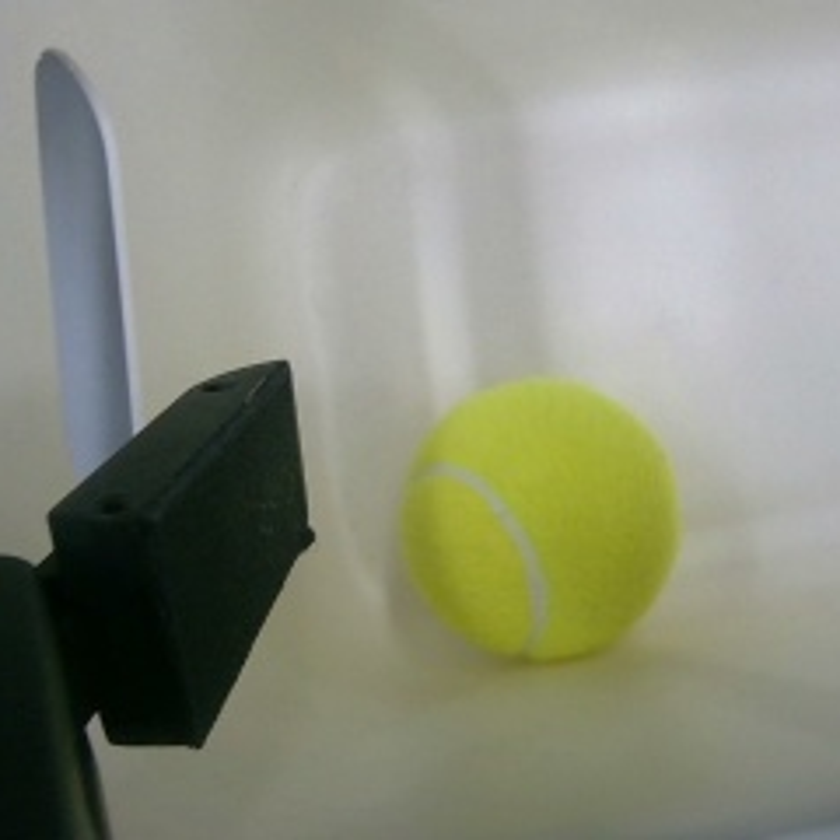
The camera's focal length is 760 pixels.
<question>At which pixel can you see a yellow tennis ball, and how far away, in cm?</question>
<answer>(540, 519), 18.8 cm</answer>
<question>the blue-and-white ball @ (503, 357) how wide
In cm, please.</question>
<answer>This photo doesn't show any blue-and-white ball.</answer>
